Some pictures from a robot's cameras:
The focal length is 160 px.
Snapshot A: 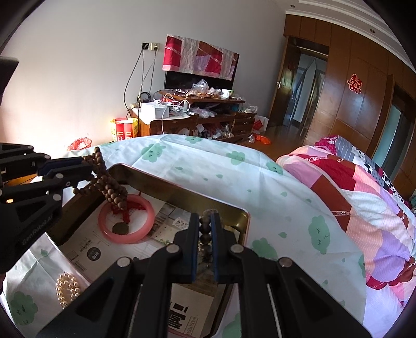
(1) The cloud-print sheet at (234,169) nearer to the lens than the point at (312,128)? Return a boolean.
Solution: True
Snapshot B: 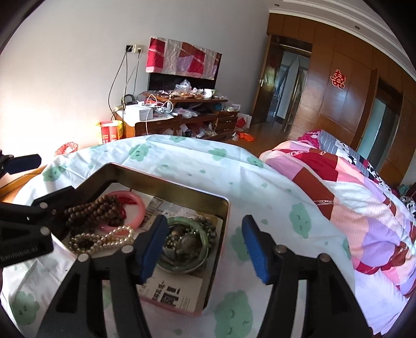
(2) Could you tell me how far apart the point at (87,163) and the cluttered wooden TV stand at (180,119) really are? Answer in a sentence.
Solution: As the crow flies, the point at (87,163) to the cluttered wooden TV stand at (180,119) is 46.3 inches.
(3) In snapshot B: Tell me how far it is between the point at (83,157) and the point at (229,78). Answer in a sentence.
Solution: The estimated distance from the point at (229,78) to the point at (83,157) is 92.4 inches.
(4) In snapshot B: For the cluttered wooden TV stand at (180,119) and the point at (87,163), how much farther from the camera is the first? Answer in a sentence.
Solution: The additional distance from the camera to the cluttered wooden TV stand at (180,119), beyond the point at (87,163), is 42.3 inches.
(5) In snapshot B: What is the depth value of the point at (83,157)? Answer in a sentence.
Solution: The range from the camera to the point at (83,157) is 10.8 inches.
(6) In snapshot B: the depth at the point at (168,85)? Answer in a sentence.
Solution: By my estimate, the point at (168,85) is 53.9 inches from the camera.
